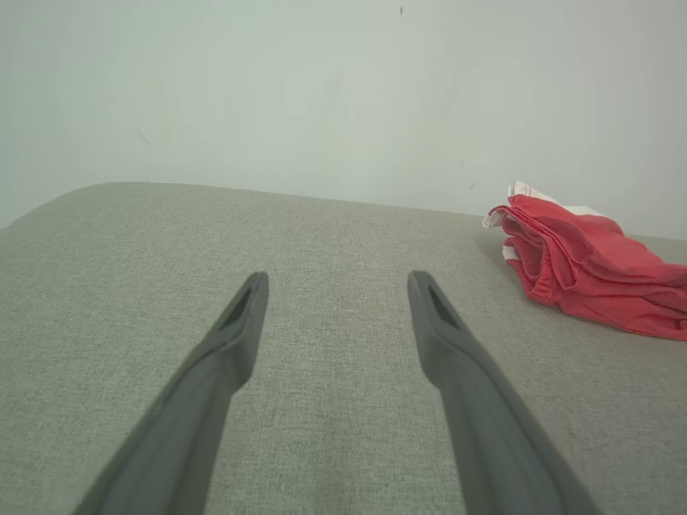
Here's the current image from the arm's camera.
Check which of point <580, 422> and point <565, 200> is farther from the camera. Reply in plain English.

As for point <580, 422> and point <565, 200>, the farther away is point <565, 200>.

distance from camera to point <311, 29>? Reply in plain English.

The distance between the lens and point <311, 29> is 523 mm.

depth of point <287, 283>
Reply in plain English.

From the lens, point <287, 283> is about 284 mm away.

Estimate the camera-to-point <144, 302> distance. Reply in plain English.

Seen from the camera, point <144, 302> lies at a depth of 250 mm.

